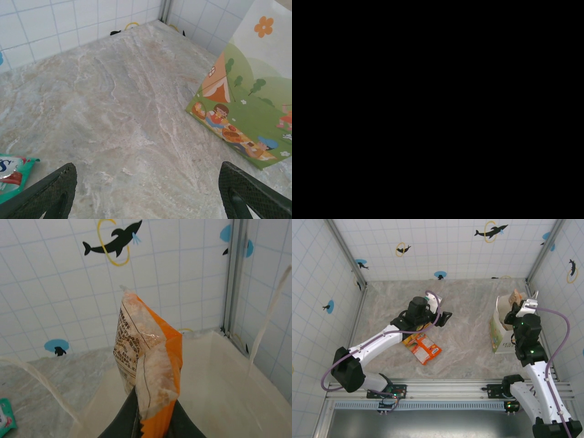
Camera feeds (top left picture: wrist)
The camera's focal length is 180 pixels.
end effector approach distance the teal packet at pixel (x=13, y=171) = 13.5 centimeters.
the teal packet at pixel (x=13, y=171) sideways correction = Left by 21.1 centimeters.
